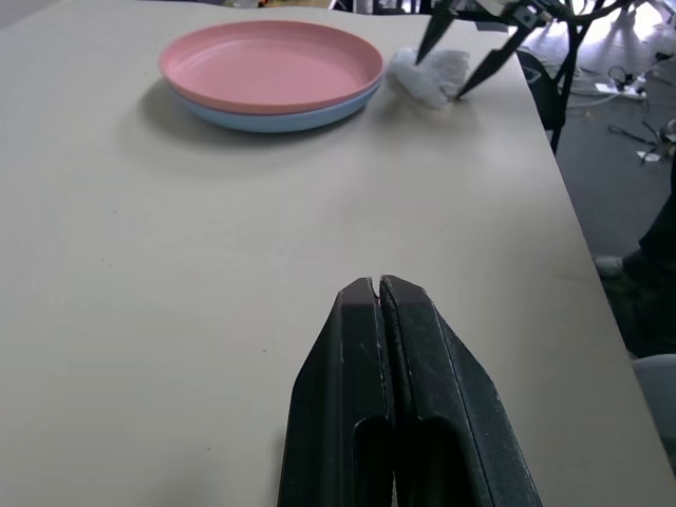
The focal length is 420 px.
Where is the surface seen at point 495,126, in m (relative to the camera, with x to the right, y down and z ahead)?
(0.131, -0.108, 0.348)

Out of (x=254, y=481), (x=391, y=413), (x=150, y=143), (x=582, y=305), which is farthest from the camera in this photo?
(x=150, y=143)

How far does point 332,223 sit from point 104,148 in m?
0.194

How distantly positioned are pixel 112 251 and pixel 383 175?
182 millimetres

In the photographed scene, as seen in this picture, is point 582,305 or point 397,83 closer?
point 582,305

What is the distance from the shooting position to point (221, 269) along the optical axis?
232mm

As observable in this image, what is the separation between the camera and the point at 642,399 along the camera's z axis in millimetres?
183

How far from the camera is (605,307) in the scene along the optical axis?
8.62 inches

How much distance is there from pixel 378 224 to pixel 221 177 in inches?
4.62

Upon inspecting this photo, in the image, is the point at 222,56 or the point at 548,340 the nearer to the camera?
the point at 548,340

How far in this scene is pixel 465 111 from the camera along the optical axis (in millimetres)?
364

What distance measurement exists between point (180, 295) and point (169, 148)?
150mm

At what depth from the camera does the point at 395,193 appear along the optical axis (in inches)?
11.21

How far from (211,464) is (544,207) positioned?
0.810 ft

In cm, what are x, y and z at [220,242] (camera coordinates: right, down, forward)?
(-7.0, -0.8, 24.8)

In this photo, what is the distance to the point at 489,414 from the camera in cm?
6.1

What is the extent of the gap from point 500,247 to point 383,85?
0.221 m

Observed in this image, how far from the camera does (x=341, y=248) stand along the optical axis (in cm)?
24.5

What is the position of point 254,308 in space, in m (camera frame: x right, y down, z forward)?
(-0.043, 0.027, 0.213)

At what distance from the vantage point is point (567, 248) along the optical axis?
0.823 feet

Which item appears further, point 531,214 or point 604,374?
point 531,214

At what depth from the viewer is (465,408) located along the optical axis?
0.199 ft

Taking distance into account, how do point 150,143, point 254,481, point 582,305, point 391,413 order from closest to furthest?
1. point 391,413
2. point 254,481
3. point 582,305
4. point 150,143
